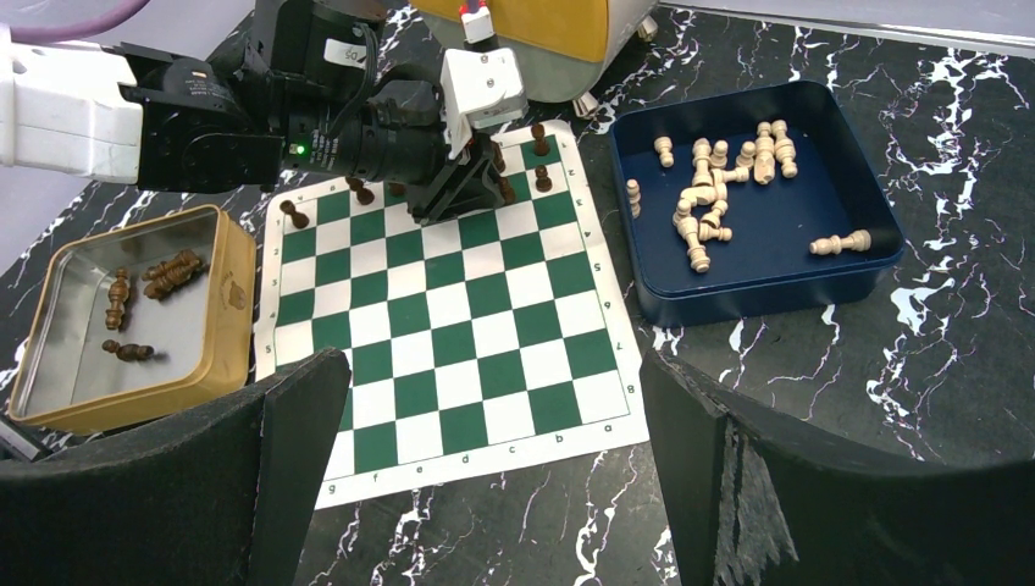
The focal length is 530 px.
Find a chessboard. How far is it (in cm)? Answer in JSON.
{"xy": [469, 305], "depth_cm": 46.7}
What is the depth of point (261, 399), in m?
0.10
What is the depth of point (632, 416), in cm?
39.9
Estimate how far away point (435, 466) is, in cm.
40.9
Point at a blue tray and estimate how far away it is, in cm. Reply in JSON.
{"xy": [763, 280], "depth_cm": 37.2}
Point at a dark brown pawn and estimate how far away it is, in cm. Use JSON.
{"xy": [544, 183], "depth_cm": 50.3}
